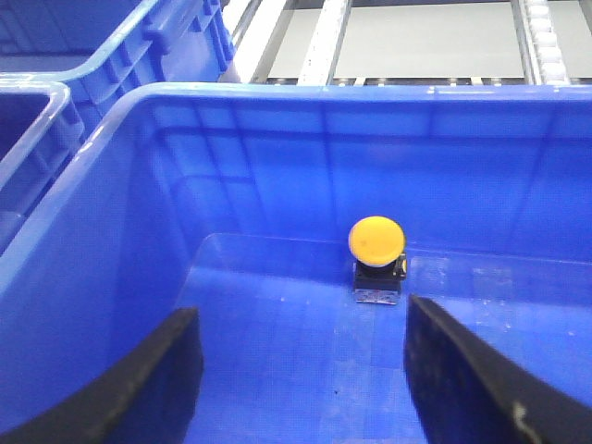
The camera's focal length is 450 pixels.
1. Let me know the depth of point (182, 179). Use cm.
~36.6 cm.
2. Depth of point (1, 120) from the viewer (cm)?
~35.8 cm.
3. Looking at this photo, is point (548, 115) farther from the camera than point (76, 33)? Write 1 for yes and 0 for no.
0
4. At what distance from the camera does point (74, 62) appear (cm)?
~67.8 cm.
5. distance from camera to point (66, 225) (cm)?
~25.5 cm.
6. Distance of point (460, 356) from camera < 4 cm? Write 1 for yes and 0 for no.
0
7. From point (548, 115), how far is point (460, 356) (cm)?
~22.4 cm.
